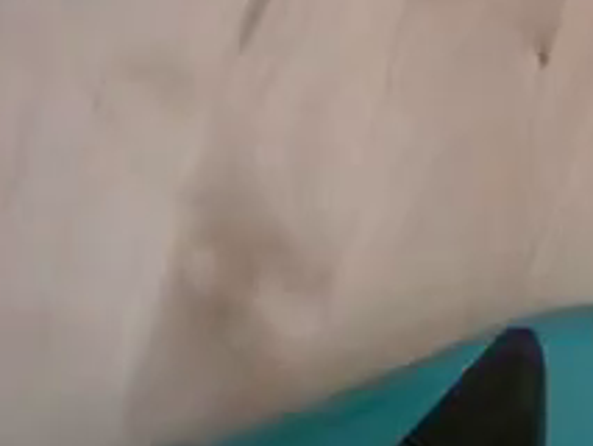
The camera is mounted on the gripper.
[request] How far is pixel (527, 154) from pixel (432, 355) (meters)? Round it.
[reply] About 0.07 meters.
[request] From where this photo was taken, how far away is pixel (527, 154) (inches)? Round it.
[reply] About 11 inches.
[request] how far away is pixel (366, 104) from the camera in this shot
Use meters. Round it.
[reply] About 0.28 meters.
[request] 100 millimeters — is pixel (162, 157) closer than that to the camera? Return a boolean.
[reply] False
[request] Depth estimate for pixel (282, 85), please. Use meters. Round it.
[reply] About 0.28 meters.
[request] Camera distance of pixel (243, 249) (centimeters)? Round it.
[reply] About 27 centimeters.
